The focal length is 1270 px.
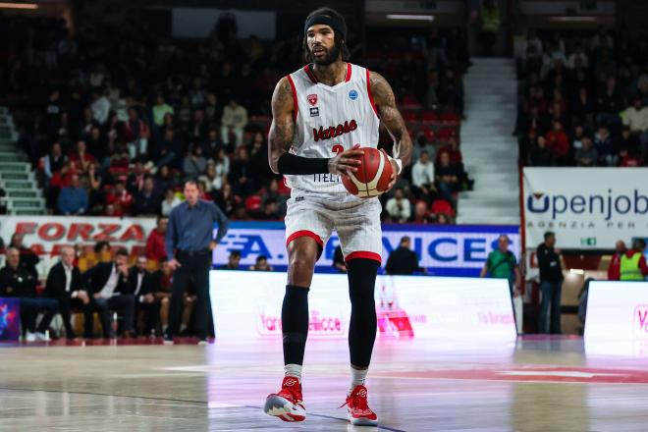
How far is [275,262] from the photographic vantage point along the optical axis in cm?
2388

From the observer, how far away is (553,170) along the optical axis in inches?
987

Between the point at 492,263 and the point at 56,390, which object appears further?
the point at 492,263

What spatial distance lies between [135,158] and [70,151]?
1412 mm

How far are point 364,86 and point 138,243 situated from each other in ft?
54.1

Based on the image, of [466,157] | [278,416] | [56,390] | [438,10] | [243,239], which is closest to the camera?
[278,416]

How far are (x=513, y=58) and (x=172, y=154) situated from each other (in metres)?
12.4

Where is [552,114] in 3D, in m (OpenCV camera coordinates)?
(5.54, -2.46, 30.72)

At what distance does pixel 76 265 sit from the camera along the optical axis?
2092 centimetres

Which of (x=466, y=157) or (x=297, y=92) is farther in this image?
(x=466, y=157)

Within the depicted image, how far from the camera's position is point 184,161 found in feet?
89.8

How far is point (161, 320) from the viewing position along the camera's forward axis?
2123 cm

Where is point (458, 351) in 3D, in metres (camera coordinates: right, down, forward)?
(1.57, 1.59, 14.86)

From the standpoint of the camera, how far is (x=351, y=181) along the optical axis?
6.77m

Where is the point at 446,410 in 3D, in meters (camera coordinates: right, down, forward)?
(0.68, 1.08, 7.01)

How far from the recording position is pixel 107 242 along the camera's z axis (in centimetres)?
2212

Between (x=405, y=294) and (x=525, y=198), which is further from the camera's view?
(x=525, y=198)

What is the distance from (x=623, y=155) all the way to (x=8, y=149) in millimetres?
14049

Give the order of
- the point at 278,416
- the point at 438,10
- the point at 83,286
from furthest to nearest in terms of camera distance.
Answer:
the point at 438,10
the point at 83,286
the point at 278,416

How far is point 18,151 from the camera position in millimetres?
29156

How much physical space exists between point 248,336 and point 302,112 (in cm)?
1200

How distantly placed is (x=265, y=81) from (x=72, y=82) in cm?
488

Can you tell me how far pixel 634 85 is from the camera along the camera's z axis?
31594 millimetres
